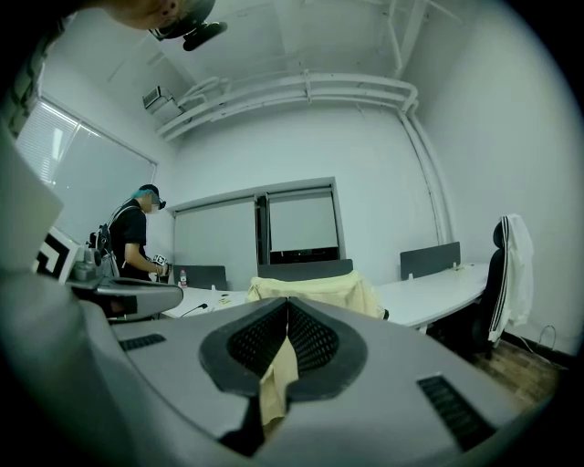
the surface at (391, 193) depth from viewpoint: 44.7 inches.
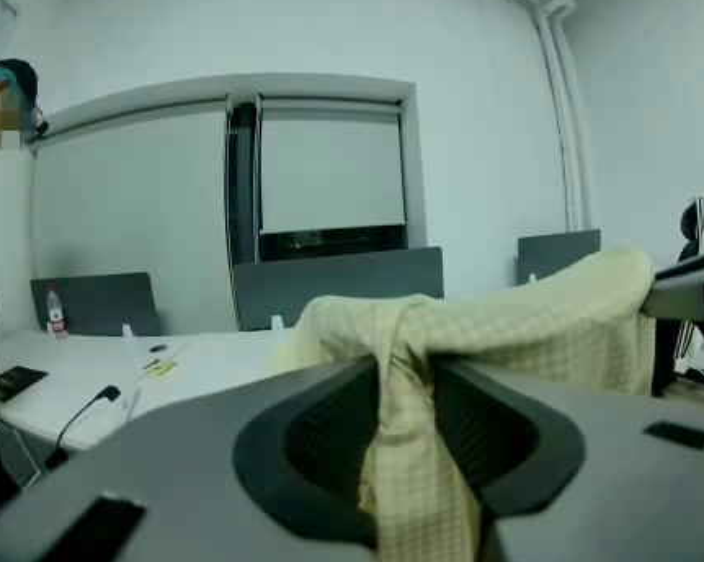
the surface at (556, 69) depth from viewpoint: 35.6 inches.
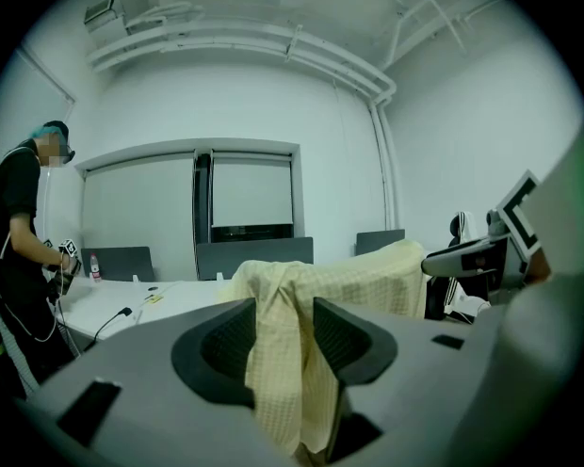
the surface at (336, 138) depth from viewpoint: 47.1 inches.
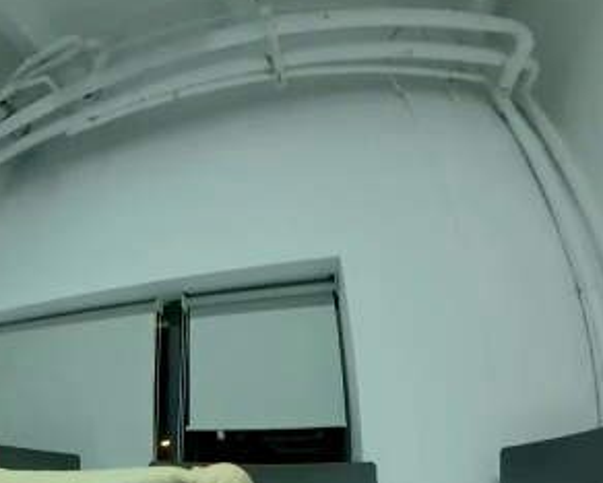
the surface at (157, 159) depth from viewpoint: 65.5 inches.
